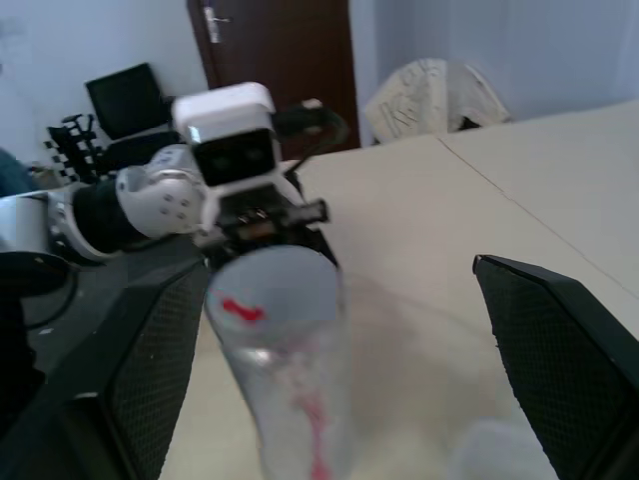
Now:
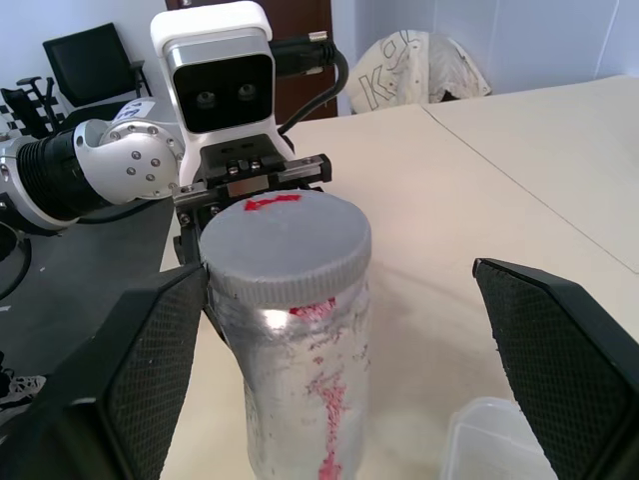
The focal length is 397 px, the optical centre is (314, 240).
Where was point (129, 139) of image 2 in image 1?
[162, 184]
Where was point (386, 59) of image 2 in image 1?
[406, 87]
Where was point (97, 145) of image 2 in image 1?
[136, 190]
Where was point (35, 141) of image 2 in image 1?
[85, 187]
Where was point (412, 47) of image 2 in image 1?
[431, 75]
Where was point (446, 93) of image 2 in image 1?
[465, 119]
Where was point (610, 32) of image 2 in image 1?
[625, 56]
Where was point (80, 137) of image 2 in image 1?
[122, 183]
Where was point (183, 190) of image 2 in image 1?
[203, 234]
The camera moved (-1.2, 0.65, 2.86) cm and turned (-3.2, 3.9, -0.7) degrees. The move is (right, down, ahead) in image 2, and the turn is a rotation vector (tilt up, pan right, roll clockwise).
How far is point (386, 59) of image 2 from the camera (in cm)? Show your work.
In image 1: (406, 87)
Lens distortion: small
Without the rotation = (406, 87) rotated by (3.2, -3.9, 0.7) degrees = (382, 64)
Shift in y = 64 − 59 = 5 px, too small to triangulate
Estimated depth ≈ 131.1 cm
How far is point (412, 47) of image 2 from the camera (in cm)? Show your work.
In image 1: (431, 75)
Lens distortion: small
Without the rotation = (431, 75) rotated by (3.2, -3.9, 0.7) degrees = (407, 53)
Shift in y = 53 − 47 = 6 px, too small to triangulate
Estimated depth ≈ 121.4 cm
